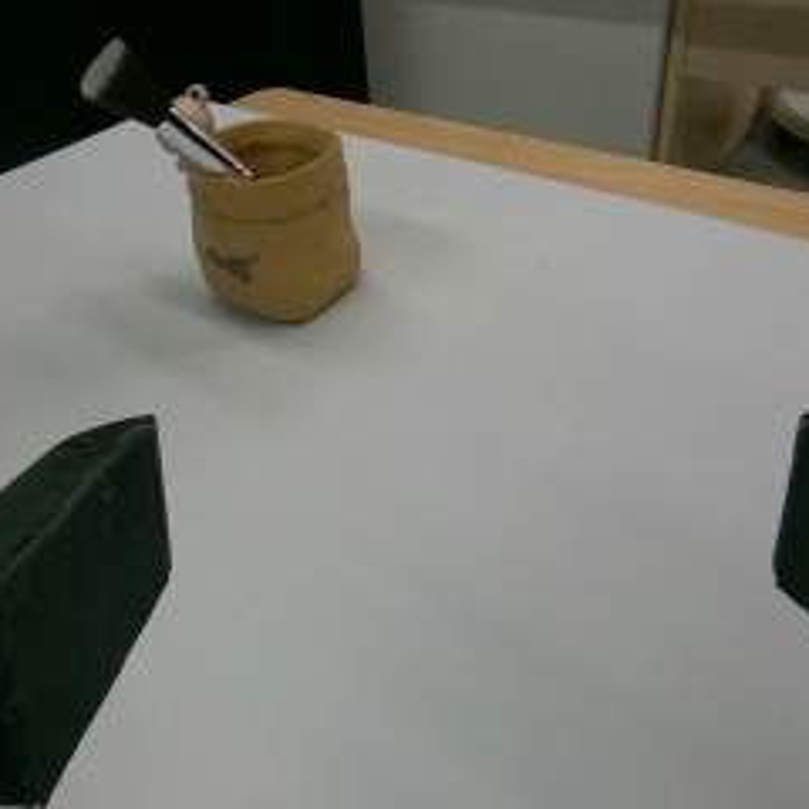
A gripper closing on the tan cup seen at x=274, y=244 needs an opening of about 0.077 m.
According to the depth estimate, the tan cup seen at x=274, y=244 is 0.336 m from the camera.
